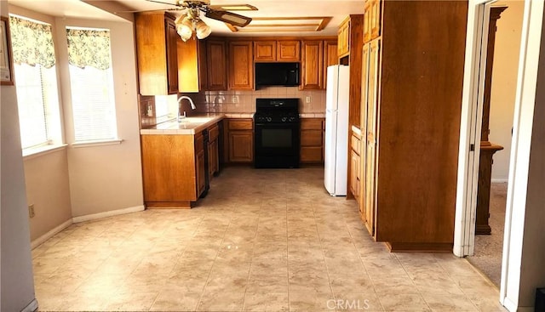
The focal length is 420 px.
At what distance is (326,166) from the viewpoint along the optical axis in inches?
216

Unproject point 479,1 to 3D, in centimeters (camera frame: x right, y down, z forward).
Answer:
(147, -110, 294)

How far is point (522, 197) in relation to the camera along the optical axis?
7.93 feet

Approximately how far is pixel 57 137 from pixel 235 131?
3272 mm

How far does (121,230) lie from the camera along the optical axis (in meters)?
4.06

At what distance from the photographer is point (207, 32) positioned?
321cm

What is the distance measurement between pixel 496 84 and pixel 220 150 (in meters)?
4.24

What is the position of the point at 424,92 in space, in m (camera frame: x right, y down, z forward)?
(1.18, -0.49, 3.22)

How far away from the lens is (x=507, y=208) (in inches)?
101

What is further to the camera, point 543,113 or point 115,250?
point 115,250

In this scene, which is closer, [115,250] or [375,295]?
[375,295]

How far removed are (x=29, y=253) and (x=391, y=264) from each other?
99.6 inches

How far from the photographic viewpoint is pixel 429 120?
128 inches

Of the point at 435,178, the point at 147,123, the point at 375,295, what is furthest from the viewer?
the point at 147,123

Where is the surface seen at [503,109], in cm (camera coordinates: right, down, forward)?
(317, -64, 571)

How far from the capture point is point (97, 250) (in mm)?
3570

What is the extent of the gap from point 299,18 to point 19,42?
2.95 meters

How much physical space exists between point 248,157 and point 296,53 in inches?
76.2

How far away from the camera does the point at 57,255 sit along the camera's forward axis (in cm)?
347

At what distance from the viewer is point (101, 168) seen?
14.6ft

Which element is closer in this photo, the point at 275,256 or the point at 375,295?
the point at 375,295

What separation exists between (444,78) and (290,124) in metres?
3.82

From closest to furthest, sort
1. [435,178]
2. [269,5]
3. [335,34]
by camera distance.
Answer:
1. [435,178]
2. [269,5]
3. [335,34]
